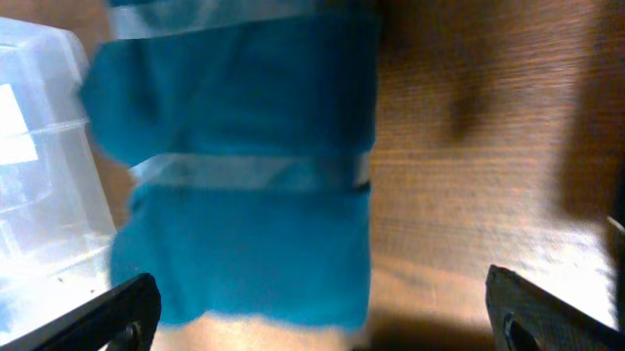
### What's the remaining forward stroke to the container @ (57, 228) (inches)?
Approximately 8.5 in.

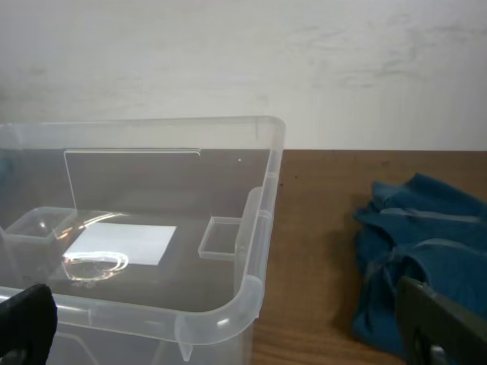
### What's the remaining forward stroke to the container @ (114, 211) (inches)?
Approximately 13.3 in.

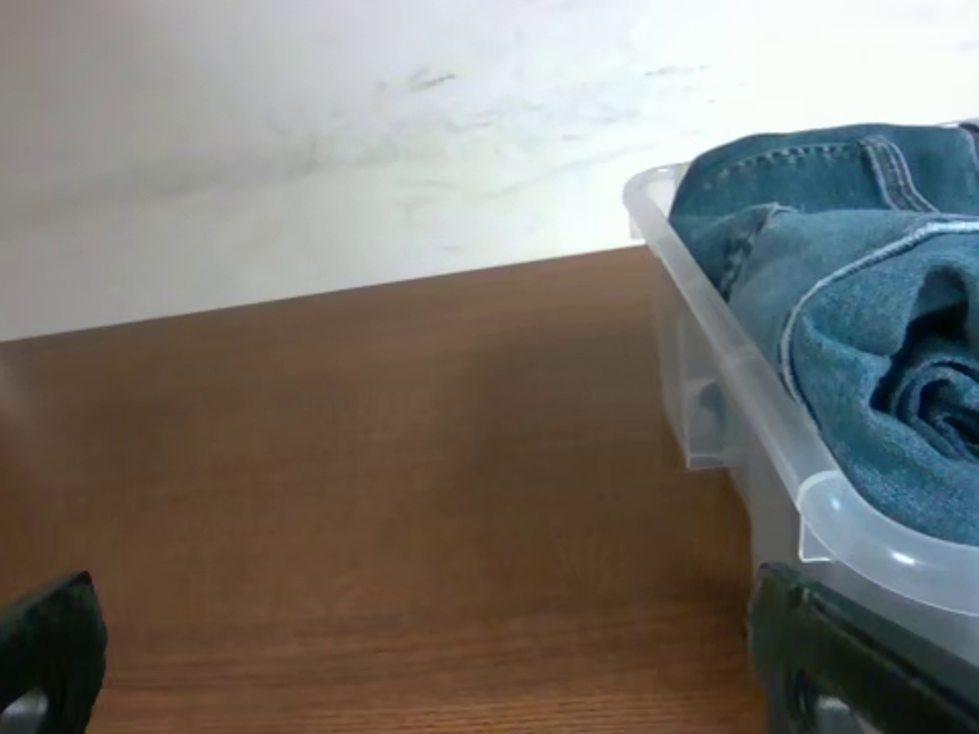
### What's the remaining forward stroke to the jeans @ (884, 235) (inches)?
Approximately 4.0 in.

